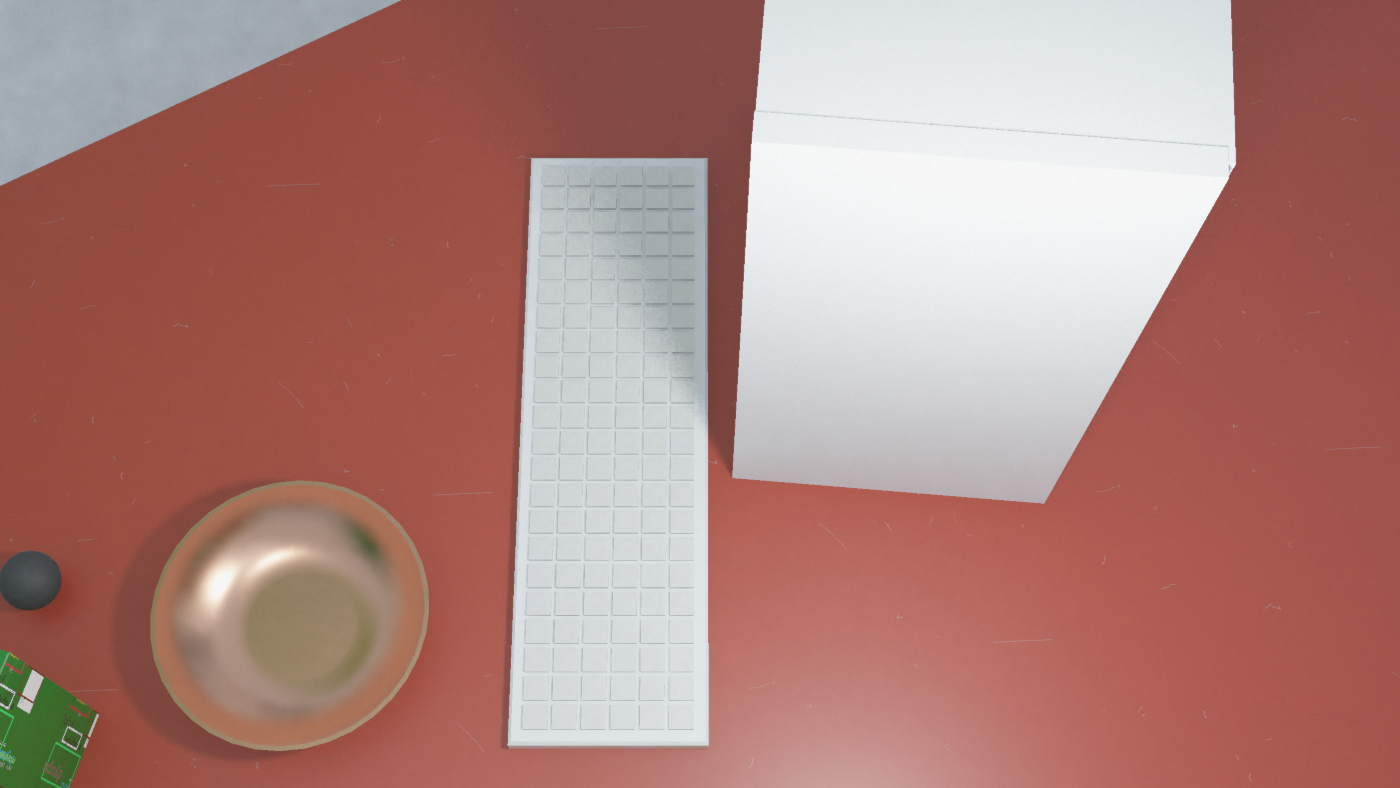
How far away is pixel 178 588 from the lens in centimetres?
117.8

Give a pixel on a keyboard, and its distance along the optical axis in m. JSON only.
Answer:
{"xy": [613, 459], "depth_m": 1.228}

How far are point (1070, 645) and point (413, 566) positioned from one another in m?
0.441

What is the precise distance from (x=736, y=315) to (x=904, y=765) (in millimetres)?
340

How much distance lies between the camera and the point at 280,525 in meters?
1.207

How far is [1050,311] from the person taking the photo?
0.949 metres

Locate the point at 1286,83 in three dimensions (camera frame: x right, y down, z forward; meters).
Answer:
(0.447, -0.236, 1.359)

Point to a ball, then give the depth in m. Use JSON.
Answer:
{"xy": [30, 580], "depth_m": 1.169}

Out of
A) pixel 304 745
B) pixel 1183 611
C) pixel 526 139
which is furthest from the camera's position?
pixel 526 139

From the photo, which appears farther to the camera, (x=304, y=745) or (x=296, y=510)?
(x=296, y=510)

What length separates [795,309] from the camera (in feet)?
3.197

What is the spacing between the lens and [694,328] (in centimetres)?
126.5

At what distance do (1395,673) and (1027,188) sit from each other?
1.806ft

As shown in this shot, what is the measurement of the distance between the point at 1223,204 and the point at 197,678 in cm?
80.1

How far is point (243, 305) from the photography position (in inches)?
50.64

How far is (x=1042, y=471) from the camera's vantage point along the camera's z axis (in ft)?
3.850

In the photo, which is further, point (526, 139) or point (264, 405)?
point (526, 139)

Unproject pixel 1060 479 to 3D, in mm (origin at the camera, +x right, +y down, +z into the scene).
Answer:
(250, 59, 1238)

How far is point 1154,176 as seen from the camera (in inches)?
31.89
